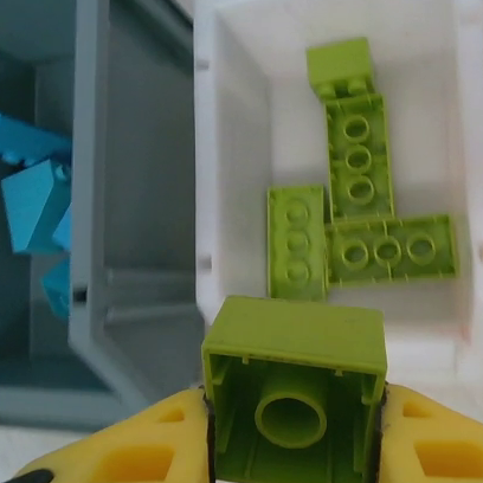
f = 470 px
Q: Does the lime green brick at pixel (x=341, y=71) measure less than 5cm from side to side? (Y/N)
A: Y
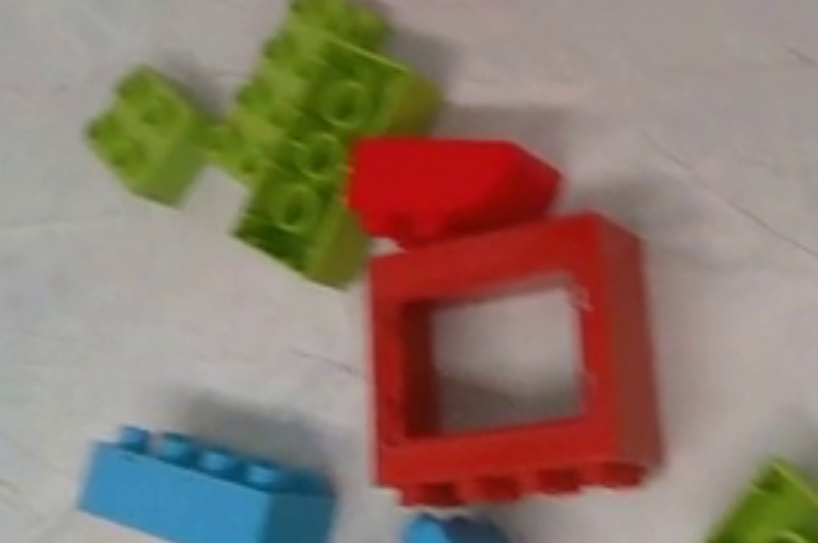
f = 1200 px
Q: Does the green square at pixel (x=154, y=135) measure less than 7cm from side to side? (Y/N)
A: Y
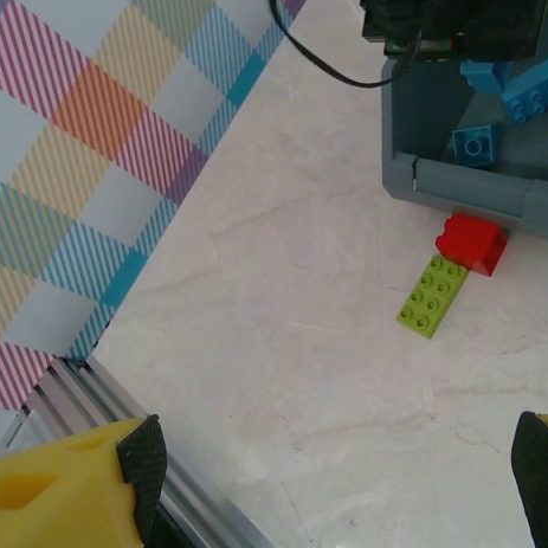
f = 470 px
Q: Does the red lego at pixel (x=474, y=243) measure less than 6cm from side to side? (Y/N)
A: Y
